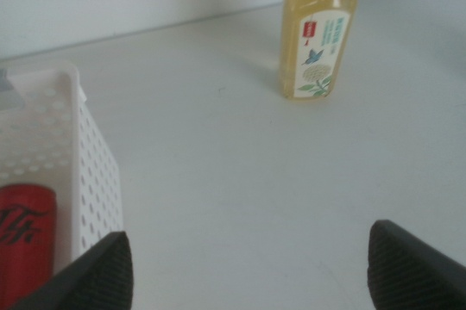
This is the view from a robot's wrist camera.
How far forward until the jaws are level with the red can? Use m.

0.168

Side offset from my fingertips to the red can? Use m. Positive means left.

0.184

